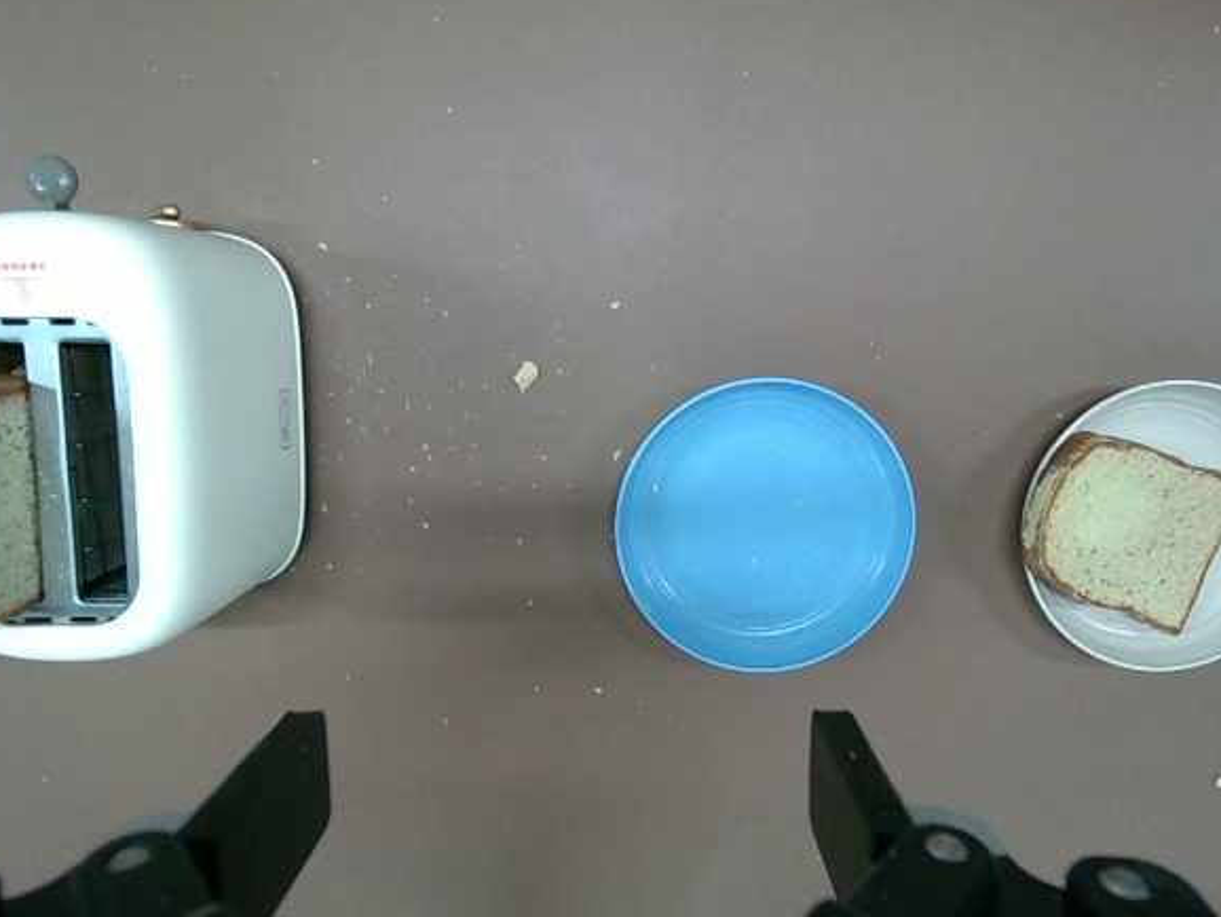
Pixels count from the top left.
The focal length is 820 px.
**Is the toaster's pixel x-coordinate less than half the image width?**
yes

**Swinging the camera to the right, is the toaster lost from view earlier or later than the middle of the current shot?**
earlier

